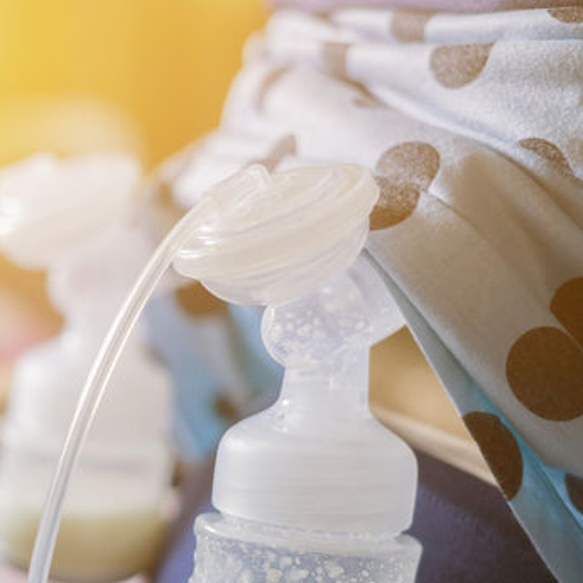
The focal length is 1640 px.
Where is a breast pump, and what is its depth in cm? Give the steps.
Pixel: (58, 369)
Endpoints: (75, 159), (85, 582)
Size in pixels = √((85 − 75)² + (582 − 159)²) = 423 px
Actual size ≈ 15.9 cm
Depth = focal length × actual size ÷ size in pixels = 1640 × 15.9 ÷ 423 = 61.6 cm
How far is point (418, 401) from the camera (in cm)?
48.8
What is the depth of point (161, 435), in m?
0.638
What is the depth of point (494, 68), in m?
0.447
